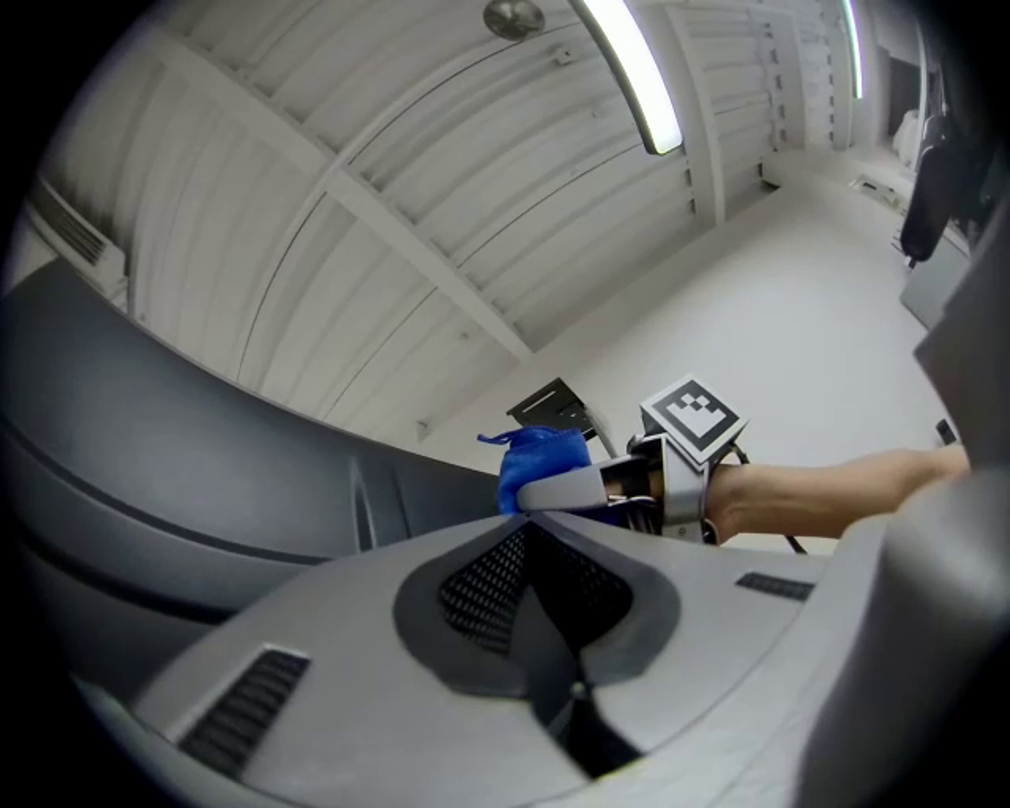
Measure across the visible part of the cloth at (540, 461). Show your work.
Real span ≈ 8.0 cm
Opposite edges: (499, 474), (587, 448)
Span in pixels = √((587 - 499)² + (474 - 448)²) = 92 px
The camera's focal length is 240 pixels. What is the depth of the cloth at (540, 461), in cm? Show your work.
Distance from the camera = focal length × real span / span in pixels = 240 × 8.0 / 92 = 20.9 cm
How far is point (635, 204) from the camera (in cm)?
105.0
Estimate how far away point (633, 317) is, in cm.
125.2
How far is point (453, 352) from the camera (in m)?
1.49
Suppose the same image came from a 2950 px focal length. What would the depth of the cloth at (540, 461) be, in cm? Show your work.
Distance from the camera = focal length × real span / span in pixels = 2950 × 8.0 / 92 = 256.5 cm
